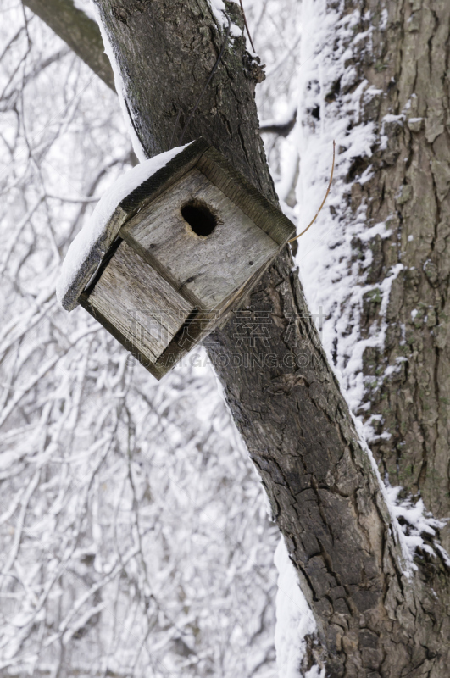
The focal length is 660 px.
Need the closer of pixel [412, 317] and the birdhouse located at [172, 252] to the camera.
the birdhouse located at [172, 252]
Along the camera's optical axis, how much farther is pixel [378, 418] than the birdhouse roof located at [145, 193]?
377 mm
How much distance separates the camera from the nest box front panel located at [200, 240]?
825 mm
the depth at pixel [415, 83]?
1222 mm
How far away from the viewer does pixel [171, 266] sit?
809 mm
